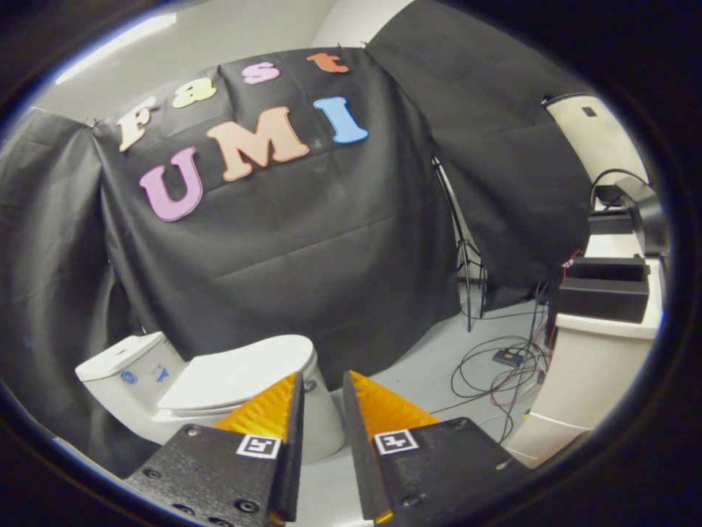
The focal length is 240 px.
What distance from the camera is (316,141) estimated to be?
0.805 m

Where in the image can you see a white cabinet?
(589,366)

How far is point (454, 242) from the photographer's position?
116.6 centimetres

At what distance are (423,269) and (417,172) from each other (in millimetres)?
513

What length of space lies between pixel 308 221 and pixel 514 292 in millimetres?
1188

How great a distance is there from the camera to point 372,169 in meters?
0.873

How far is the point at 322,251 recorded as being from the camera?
862mm

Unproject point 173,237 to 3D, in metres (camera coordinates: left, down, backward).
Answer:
(0.670, -0.121, -0.707)

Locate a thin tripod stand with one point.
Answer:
(469, 271)

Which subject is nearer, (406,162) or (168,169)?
(168,169)

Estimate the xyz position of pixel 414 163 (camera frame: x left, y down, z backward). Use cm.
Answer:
(-30.1, -51.6, -95.3)

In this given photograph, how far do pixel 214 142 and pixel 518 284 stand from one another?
1672 millimetres

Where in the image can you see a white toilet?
(143, 388)

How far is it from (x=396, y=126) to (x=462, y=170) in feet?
1.340

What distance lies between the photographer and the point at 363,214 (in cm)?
88.8

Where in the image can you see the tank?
[125, 362]

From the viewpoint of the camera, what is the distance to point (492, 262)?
1142 mm

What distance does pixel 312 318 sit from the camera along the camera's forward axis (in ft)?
2.898

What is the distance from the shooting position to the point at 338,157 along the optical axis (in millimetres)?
842

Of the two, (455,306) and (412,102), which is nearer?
(412,102)

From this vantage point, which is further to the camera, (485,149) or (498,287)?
(498,287)
